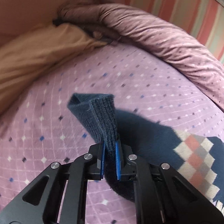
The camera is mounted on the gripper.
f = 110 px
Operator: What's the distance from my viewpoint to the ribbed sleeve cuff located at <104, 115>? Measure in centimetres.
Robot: 10.0 centimetres
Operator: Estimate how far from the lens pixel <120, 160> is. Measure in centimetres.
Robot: 7.4 centimetres
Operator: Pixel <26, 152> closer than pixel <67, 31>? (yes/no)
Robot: yes
